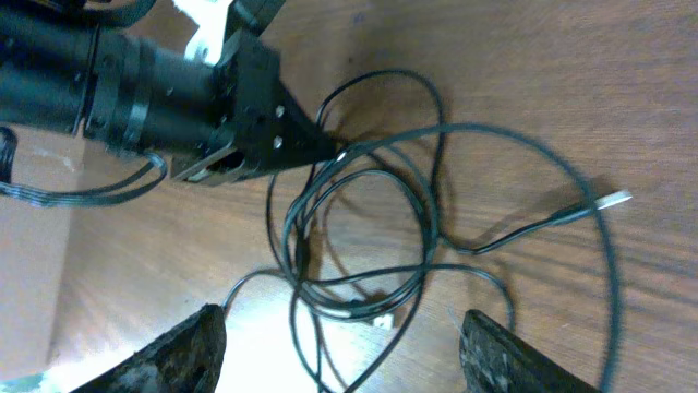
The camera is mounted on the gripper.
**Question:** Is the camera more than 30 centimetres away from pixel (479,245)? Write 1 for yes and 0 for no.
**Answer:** 0

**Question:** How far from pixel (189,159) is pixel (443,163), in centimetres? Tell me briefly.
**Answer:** The distance from pixel (443,163) to pixel (189,159) is 15.6 centimetres.

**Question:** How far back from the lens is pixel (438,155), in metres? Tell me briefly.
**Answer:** The distance from the camera to pixel (438,155) is 0.227 metres.

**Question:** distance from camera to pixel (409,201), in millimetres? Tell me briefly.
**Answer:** Seen from the camera, pixel (409,201) lies at a depth of 233 millimetres.

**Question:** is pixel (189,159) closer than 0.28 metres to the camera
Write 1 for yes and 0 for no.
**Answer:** 1

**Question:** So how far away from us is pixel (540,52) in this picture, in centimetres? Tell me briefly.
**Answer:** The range from the camera to pixel (540,52) is 19.8 centimetres.

